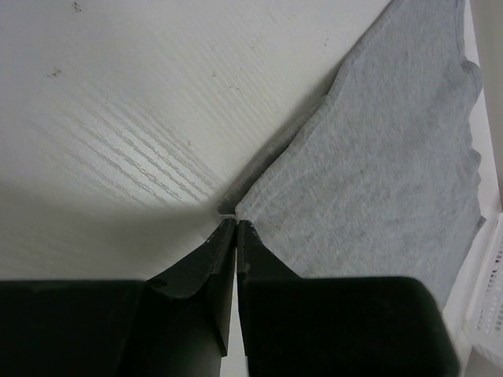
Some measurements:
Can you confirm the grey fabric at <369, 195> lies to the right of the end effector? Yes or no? Yes
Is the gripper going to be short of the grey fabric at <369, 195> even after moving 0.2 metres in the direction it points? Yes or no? No
